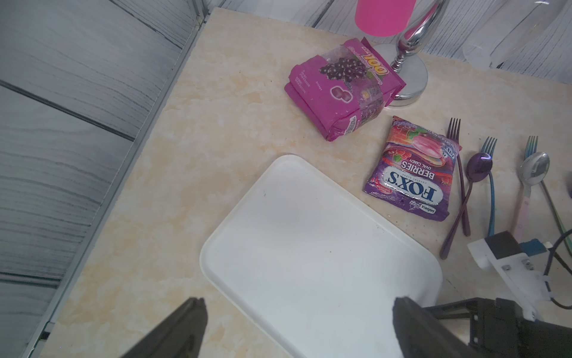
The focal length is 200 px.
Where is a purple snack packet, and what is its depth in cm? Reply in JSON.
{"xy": [342, 86], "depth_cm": 32.0}
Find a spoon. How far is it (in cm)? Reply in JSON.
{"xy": [479, 166], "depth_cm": 34.5}
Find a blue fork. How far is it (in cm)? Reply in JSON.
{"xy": [489, 144], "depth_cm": 38.5}
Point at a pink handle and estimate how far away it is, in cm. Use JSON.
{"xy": [525, 202], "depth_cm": 34.8}
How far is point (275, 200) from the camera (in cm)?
31.4
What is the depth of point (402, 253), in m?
0.301
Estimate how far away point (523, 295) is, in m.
0.191
